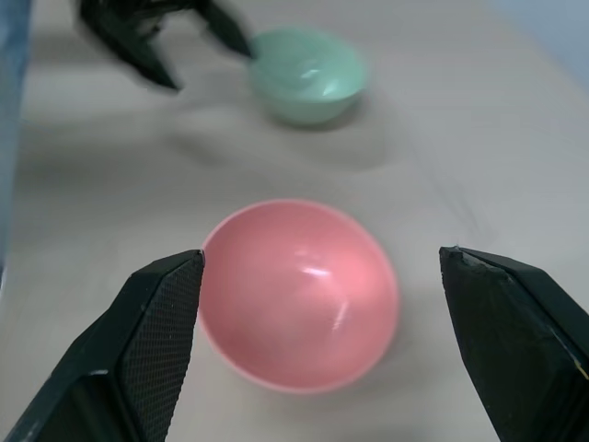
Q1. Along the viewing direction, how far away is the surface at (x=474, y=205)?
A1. ~39.2 centimetres.

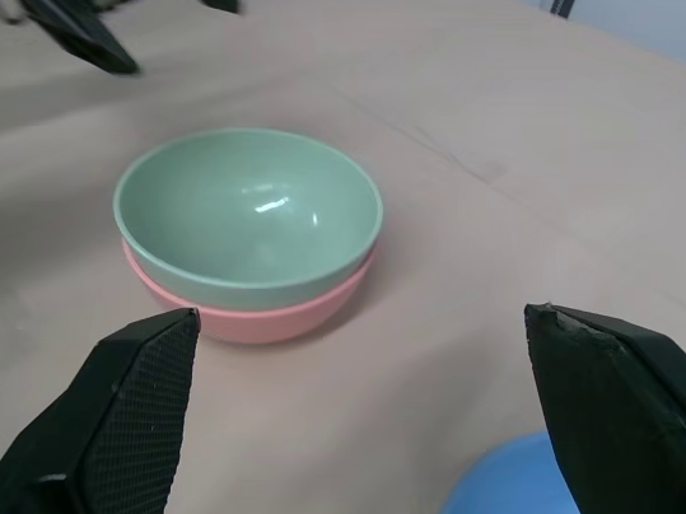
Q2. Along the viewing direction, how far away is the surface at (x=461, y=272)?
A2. ~33.5 centimetres.

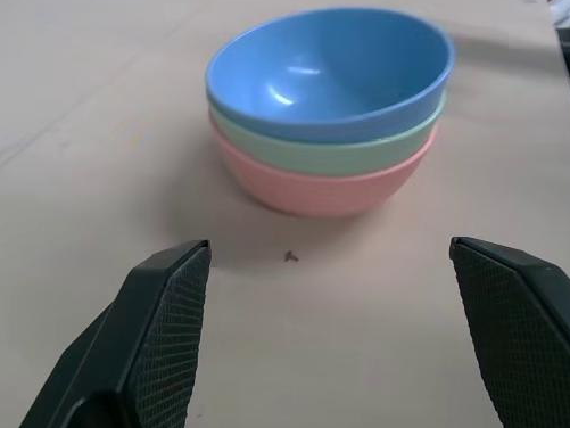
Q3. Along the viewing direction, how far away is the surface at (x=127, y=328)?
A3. ~6.5 centimetres.

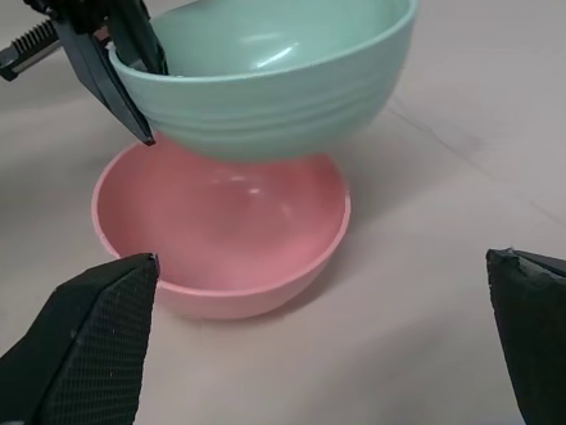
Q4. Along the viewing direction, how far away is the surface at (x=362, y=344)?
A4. ~27.6 centimetres.

